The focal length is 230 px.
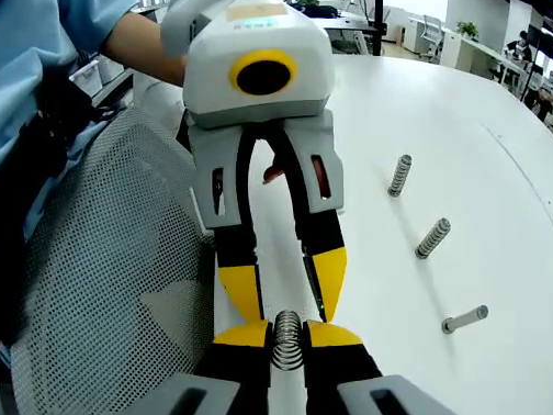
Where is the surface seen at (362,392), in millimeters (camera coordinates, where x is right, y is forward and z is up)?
(23, 46, -52)

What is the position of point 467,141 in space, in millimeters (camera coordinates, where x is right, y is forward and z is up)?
(362, 316, 131)

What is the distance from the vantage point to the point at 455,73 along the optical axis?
0.57m

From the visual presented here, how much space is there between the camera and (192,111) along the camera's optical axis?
4.12 inches

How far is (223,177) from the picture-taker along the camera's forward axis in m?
0.13

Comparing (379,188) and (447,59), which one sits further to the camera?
(447,59)

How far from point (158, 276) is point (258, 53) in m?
0.22

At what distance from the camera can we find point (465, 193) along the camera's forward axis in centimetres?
24.6

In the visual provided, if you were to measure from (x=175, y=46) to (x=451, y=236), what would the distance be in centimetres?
30.7

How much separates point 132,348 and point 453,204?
390 millimetres

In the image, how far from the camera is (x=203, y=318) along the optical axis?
0.726 ft

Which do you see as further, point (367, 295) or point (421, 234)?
point (421, 234)

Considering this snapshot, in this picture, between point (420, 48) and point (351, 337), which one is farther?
point (420, 48)

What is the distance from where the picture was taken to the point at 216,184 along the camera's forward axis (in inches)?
5.14

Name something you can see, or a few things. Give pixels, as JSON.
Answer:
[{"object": "small steel spring", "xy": [285, 340]}, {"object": "grey mesh chair", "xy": [100, 272]}]

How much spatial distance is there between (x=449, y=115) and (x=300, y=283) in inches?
18.63

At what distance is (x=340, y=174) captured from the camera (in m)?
0.13

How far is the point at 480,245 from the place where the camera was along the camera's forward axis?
198 mm
